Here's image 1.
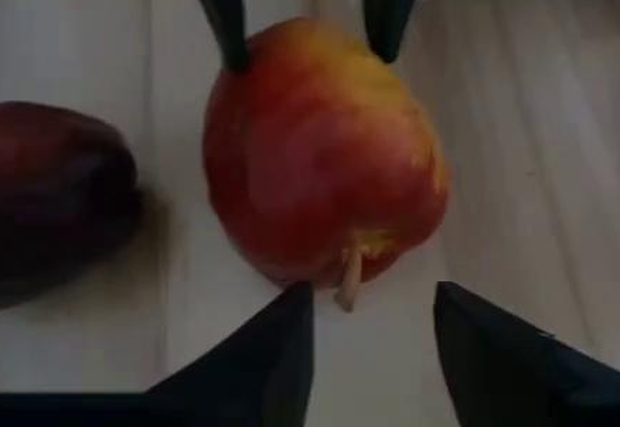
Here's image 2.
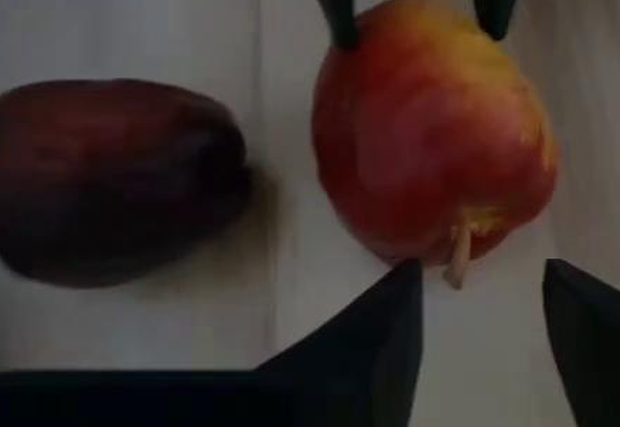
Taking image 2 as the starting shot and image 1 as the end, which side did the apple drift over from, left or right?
right
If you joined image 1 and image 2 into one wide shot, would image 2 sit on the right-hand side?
no
